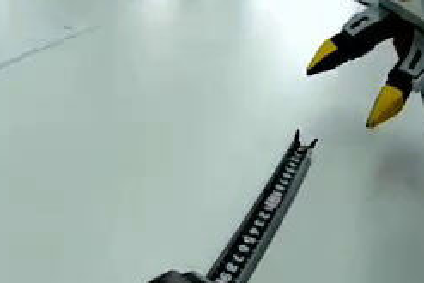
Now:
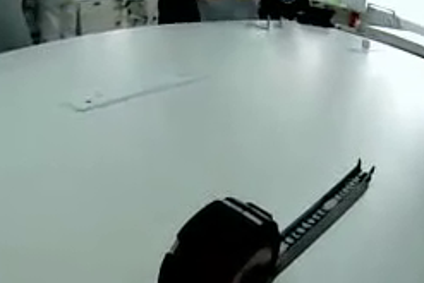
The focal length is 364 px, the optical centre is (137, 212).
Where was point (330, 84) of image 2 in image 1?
[236, 24]
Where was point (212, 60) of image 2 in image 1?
[97, 5]
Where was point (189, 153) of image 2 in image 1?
[80, 138]
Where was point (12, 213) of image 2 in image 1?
out of view
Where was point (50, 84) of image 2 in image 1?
out of view
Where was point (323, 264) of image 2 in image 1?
out of view
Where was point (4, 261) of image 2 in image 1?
out of view
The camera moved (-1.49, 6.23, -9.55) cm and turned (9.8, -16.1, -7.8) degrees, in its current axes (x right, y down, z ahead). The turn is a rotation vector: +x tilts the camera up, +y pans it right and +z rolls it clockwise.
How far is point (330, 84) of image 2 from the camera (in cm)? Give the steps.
Same point in image 1: (236, 24)
Lens distortion: too large to triangulate
Depth by eye: about 73.3 cm
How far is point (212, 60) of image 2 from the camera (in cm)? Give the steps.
Same point in image 1: (97, 5)
Lens distortion: too large to triangulate
Depth by eye: about 84.7 cm
